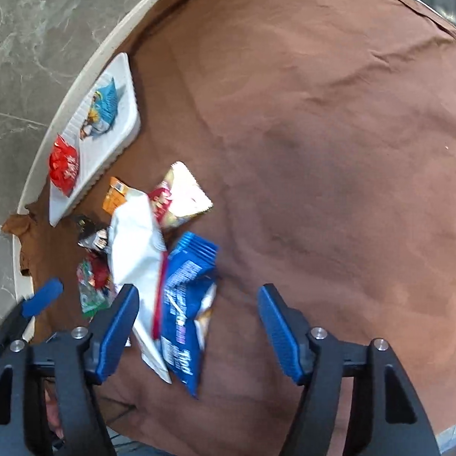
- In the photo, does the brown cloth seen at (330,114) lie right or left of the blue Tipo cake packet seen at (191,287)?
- Right
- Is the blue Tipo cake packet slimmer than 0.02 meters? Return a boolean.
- False
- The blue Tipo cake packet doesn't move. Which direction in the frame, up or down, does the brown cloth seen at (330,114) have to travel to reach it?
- Down
